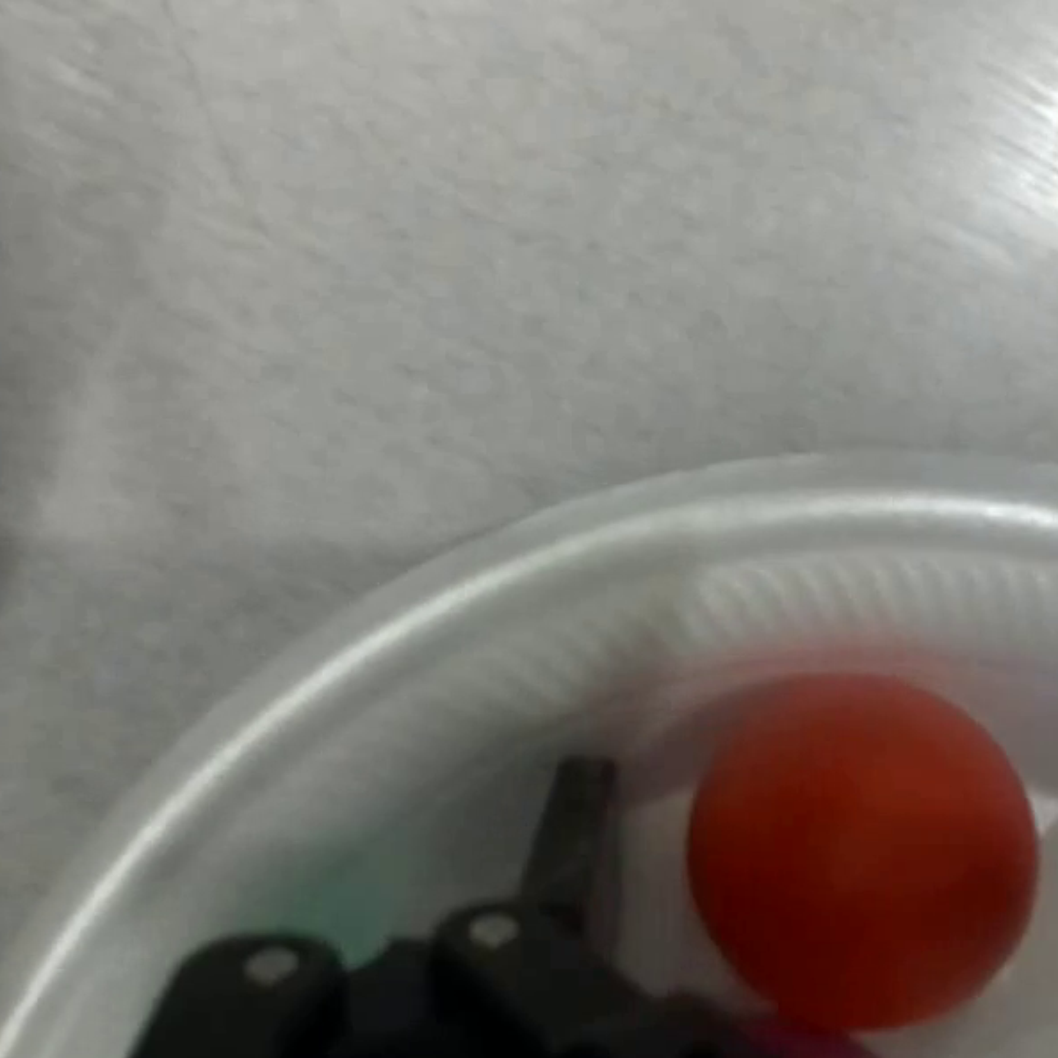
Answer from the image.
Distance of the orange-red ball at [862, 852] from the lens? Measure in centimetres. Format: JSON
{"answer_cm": 14.8}
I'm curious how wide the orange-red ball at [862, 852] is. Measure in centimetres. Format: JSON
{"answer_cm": 4.3}
